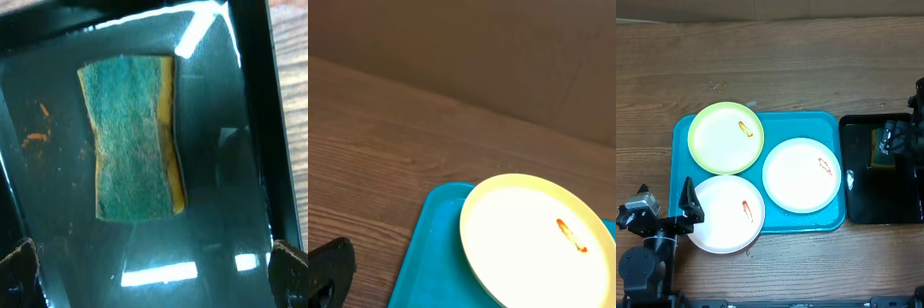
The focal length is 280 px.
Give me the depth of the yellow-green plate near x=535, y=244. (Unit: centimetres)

Roughly 31.3 centimetres from the viewpoint.

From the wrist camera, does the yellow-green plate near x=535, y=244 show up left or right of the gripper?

I'm going with right.

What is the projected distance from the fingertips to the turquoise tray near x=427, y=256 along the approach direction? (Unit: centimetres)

Roughly 12.9 centimetres ahead of the tips.

